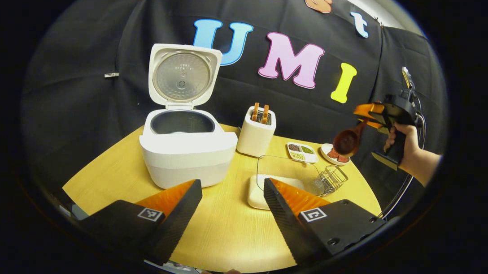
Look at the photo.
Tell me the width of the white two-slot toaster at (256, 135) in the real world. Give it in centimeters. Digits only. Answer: 12.1
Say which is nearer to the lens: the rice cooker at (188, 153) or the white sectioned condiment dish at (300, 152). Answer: rice cooker
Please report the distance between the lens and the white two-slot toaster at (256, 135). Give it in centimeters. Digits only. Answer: 51.8
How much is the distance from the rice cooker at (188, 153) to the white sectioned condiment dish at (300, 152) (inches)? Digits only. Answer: 22.0
